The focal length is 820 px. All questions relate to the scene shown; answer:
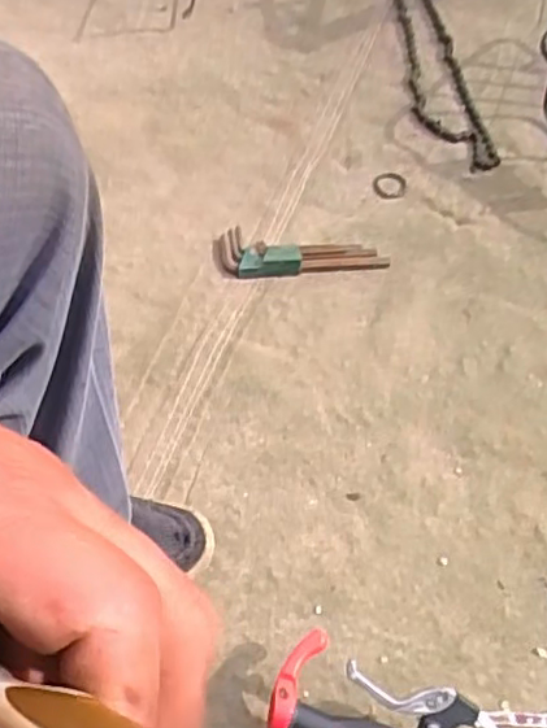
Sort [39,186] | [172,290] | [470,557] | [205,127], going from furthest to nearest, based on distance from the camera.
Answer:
[205,127] → [172,290] → [470,557] → [39,186]

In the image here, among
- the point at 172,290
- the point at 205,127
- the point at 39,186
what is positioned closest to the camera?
the point at 39,186

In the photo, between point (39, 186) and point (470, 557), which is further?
point (470, 557)

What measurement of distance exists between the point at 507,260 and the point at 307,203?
8.71 inches

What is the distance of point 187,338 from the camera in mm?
832

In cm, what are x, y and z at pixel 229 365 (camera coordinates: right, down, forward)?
(-4.5, 0.3, 82.3)

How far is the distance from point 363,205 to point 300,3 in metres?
0.300

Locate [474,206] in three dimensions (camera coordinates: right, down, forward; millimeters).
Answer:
(214, -165, 919)

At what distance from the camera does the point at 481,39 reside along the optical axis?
102.3 cm

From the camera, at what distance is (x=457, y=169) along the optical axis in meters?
0.945

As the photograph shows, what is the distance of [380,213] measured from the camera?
925 millimetres

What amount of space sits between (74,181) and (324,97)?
0.658 meters

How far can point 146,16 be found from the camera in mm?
1038

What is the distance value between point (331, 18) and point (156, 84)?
22.6 centimetres

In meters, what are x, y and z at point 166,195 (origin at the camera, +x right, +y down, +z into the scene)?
(-0.118, -0.182, 0.913)

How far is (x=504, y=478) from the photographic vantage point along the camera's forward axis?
78.4cm

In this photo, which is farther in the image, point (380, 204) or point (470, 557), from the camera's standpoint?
point (380, 204)

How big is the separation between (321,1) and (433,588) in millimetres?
720

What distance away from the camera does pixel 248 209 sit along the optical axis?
2.974ft

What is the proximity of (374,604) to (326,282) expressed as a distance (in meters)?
0.338

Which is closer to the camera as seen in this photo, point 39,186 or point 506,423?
point 39,186

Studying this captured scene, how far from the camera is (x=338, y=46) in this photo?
102.2 cm

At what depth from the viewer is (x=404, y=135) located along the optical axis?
0.965m
